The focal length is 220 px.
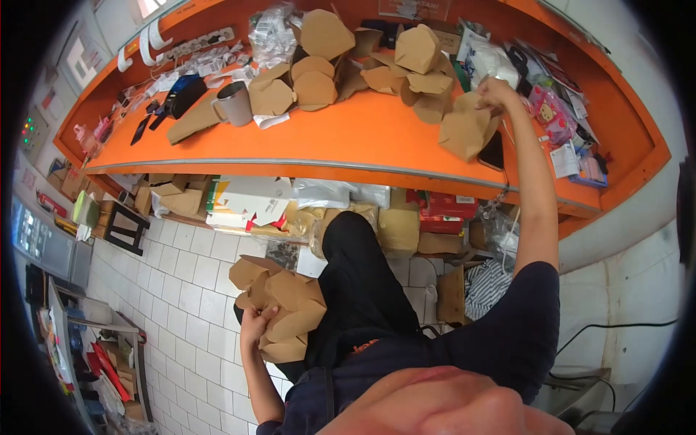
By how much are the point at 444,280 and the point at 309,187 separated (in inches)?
31.85

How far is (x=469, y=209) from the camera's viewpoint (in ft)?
2.353

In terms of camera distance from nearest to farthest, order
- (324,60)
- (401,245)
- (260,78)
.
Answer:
(324,60) < (260,78) < (401,245)

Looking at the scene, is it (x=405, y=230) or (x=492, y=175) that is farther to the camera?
(x=405, y=230)

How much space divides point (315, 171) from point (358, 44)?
1.958 feet

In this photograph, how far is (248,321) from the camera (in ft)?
1.341

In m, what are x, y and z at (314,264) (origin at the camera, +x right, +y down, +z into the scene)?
(-0.217, 0.289, 1.210)

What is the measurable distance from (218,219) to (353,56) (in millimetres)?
1019

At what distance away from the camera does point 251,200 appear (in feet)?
3.359

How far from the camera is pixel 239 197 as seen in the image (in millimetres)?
1013

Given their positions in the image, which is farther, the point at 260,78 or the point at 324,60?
the point at 260,78

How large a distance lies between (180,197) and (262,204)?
58.9cm

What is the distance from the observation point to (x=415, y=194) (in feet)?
2.906

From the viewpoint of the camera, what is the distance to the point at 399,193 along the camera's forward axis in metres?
1.018

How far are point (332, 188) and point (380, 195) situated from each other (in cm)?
20.8

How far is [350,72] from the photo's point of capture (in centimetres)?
61.5

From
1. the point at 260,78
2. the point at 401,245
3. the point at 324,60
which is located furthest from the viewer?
the point at 401,245

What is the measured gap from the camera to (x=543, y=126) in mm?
530

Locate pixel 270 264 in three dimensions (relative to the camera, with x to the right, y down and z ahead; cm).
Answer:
(-18.2, 11.4, 45.8)

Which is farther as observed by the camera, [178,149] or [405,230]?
[405,230]

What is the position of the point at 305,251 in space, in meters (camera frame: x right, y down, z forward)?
(-0.273, 0.221, 1.240)

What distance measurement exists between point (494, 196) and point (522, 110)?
0.891 feet

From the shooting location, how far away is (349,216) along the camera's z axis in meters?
0.673
